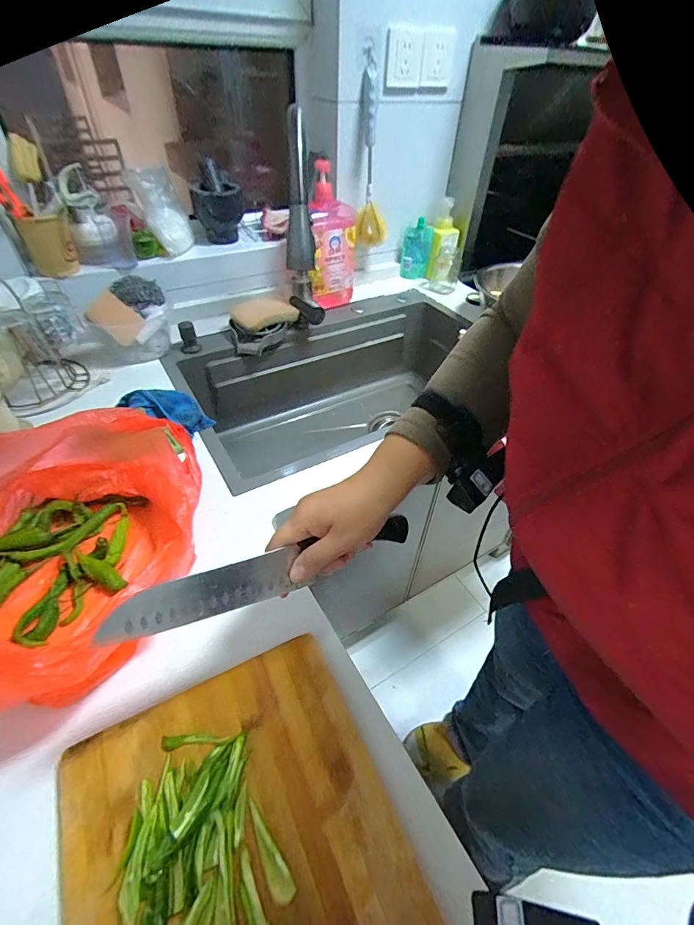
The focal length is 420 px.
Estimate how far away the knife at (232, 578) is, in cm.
36.0
